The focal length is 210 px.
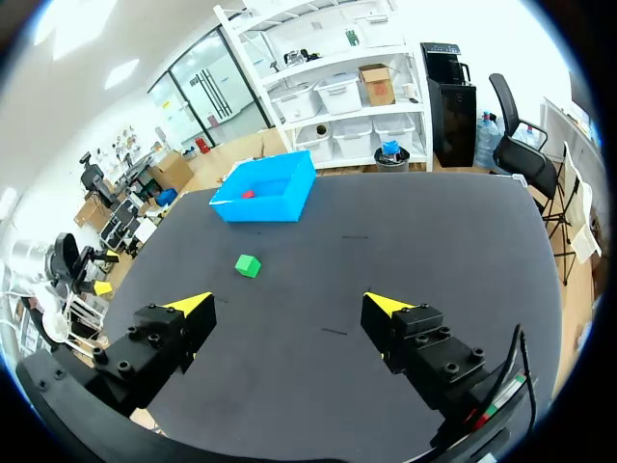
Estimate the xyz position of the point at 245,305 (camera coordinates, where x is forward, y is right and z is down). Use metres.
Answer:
(0.324, -0.089, 0.137)

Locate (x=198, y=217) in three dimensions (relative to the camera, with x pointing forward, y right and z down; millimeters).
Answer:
(594, -313, -25)

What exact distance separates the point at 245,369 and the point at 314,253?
22.6 cm

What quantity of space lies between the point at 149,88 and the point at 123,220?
342.1 centimetres

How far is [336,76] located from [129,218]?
322.0 cm

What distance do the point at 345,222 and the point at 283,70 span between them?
4.336ft

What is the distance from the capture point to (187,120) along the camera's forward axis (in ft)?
11.949

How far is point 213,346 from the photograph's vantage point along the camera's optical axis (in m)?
0.285

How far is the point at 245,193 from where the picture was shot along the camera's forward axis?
0.502 metres

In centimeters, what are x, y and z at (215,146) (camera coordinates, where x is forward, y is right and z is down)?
(395.3, -177.3, -172.4)

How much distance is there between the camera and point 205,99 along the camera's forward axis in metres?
3.225

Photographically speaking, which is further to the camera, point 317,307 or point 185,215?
point 185,215

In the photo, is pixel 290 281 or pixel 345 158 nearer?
pixel 290 281

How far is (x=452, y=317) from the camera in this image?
0.184 meters

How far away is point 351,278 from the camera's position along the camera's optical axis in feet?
0.949

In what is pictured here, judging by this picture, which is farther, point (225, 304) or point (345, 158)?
point (345, 158)

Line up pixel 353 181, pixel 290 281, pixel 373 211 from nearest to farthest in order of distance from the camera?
pixel 290 281 → pixel 373 211 → pixel 353 181

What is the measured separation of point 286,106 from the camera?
1.294 meters

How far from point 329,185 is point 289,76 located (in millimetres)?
1652

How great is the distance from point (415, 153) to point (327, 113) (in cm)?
71.5

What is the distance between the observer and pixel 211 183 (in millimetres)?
2558

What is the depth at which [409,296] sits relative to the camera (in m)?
0.233

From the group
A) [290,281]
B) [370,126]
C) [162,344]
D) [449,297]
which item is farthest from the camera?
[370,126]
